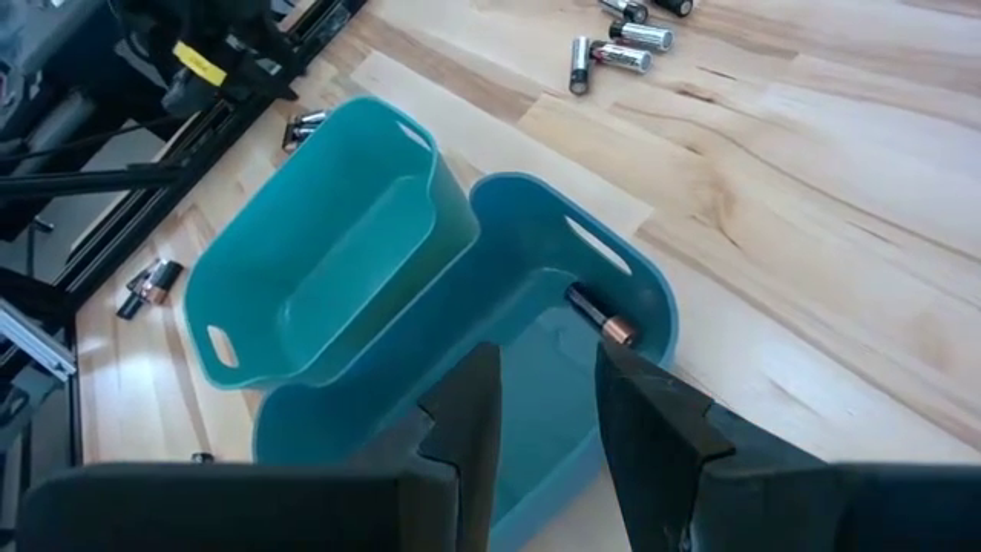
Query: To bring the dark Duracell battery at (610, 321) to the teal bin at (356, 223), is the motion to the right or to the left in the image?
Result: Left.
Query: To get the teal bin at (356, 223) onto the dark Duracell battery at (610, 321), is the required image direction down or up?
Result: Down.
Query: relative to the camera, is the teal bin at (356, 223) farther or closer than the dark Duracell battery at (610, 321)?
Result: Farther.
